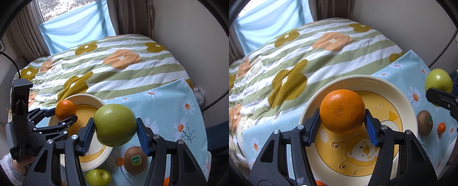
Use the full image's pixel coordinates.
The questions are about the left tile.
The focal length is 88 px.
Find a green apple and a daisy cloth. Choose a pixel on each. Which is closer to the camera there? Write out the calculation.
Green apple: pixel (115, 126), depth ≈ 9.0 cm
Daisy cloth: pixel (169, 100), depth ≈ 22.2 cm
Compare the depths: 9.0 < 22.2
Closer: green apple
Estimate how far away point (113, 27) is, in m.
1.006
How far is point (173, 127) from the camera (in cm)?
18.1
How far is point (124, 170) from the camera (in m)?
0.149
